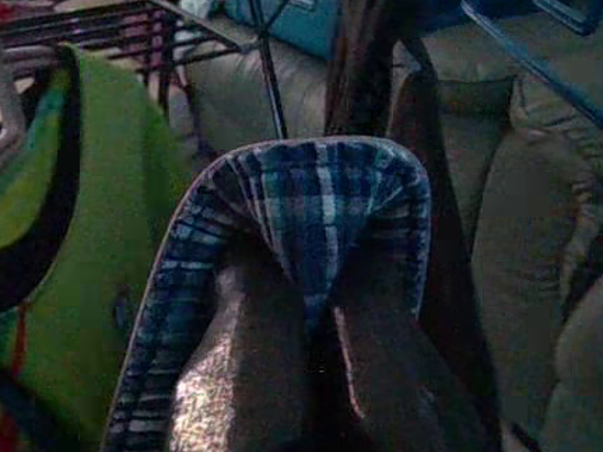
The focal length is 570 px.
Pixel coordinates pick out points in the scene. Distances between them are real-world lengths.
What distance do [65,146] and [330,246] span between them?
20.7 cm

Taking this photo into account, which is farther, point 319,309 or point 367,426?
point 319,309

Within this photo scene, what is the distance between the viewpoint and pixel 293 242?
0.264ft

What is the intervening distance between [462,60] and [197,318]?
0.741 meters

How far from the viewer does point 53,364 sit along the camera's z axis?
0.221 meters

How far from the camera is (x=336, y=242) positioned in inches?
3.21

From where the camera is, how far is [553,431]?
0.766 meters

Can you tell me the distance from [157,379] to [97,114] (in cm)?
20.9

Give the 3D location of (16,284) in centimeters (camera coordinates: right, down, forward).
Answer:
(-10.8, 2.2, 21.0)

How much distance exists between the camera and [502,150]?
74.3 centimetres

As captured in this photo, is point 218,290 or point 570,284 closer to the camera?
point 218,290

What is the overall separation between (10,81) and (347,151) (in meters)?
0.195

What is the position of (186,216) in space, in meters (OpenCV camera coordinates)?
(-0.018, -0.001, 0.088)

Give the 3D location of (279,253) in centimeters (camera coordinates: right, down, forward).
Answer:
(-0.3, 0.4, 8.2)

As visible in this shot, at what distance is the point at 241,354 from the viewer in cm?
6.4

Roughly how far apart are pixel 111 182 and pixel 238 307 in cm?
22.1

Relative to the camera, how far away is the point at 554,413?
751 millimetres

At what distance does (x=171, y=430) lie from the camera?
6.0 cm

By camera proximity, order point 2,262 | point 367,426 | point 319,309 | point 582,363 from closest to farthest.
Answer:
point 367,426 → point 319,309 → point 2,262 → point 582,363

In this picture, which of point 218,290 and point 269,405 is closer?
point 269,405

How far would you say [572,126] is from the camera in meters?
0.636

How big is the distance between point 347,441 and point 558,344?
27.62 inches

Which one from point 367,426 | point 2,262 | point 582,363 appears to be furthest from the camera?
point 582,363
